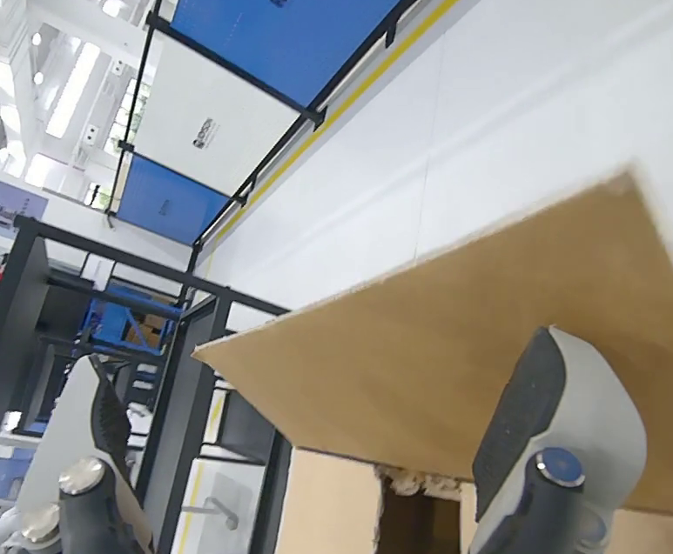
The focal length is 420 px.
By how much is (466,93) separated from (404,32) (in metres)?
0.91

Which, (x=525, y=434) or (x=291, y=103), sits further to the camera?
(x=291, y=103)

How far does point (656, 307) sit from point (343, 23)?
2.61 meters

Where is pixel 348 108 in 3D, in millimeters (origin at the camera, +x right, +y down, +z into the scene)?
(69, -998, 2607)

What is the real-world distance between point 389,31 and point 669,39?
5.421 ft

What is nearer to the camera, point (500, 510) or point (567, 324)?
point (500, 510)

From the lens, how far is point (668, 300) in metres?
0.09

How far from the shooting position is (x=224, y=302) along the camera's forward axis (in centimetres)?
78.7

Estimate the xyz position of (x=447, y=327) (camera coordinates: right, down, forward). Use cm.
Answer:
(3.4, 1.7, 13.0)

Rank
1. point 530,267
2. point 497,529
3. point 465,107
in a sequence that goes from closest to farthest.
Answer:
point 497,529, point 530,267, point 465,107

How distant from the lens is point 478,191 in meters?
1.43

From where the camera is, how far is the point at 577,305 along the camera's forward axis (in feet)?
0.33

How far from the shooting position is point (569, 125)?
1216 millimetres

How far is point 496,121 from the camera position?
148.4 cm

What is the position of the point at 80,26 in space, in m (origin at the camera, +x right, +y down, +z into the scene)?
(-2.547, -2.482, 4.203)

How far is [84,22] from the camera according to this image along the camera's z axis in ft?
13.75

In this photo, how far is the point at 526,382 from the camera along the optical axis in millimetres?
94

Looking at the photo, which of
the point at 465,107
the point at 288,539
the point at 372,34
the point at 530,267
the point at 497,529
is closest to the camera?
the point at 497,529

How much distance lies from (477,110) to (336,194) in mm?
911

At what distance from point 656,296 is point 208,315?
31.41 inches

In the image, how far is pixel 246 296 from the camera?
810 mm

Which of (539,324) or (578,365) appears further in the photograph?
(539,324)

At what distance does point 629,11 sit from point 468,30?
29.84 inches
